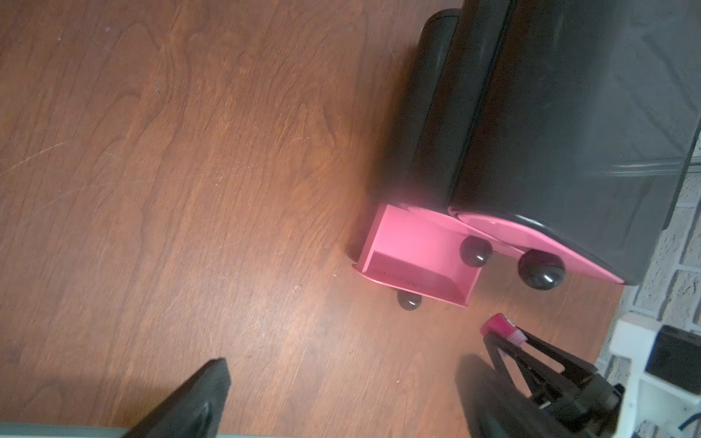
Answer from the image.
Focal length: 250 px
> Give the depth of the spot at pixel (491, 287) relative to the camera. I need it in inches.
I'd estimate 16.0 inches.
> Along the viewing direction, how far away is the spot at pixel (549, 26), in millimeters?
Looks like 143 millimeters.
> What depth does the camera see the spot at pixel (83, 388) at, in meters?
Depth: 0.213 meters.
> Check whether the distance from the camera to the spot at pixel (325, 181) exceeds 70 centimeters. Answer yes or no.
no
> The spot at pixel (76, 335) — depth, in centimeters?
20.6 centimeters or so.
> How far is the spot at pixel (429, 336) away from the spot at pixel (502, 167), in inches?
Estimated: 11.6 inches.
